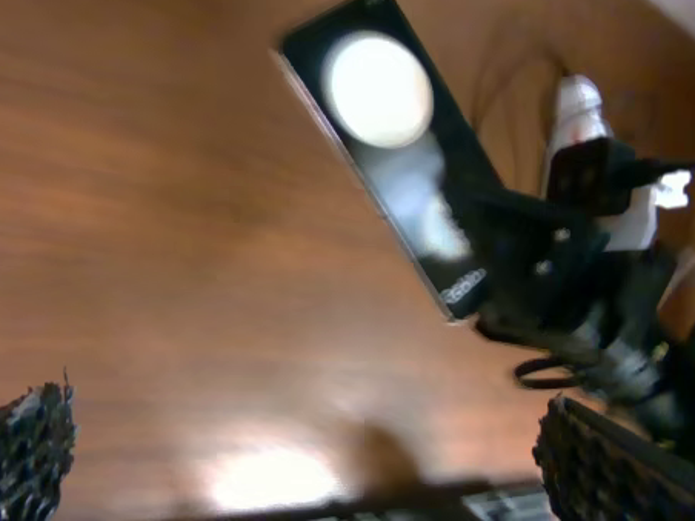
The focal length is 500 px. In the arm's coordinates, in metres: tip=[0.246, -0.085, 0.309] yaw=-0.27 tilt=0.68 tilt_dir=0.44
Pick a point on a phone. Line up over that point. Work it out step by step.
Phone: pixel (362, 73)
Where the gripper would land: (87, 276)
Error right in the image ≈ 0.090 m
Error up in the image ≈ 0.109 m
Image right, in the arm's axes = (cos(yaw), sin(yaw)) = (cos(-0.27), sin(-0.27)) = (0.964, -0.267)
Image up, in the arm's axes = (-sin(yaw), cos(yaw)) = (0.267, 0.964)
Move = error right × image right + error up × image up = 0.090 × (0.964, -0.267) + 0.109 × (0.267, 0.964) = (0.116, 0.081) m
Goal = tip + move = (0.246, -0.085) + (0.116, 0.081) = (0.362, -0.004) m
Length of the move = √(0.116² + 0.081²) = 0.141 m
Lined up already (within 0.02 m)? 0.141 ≥ 0.02, so no
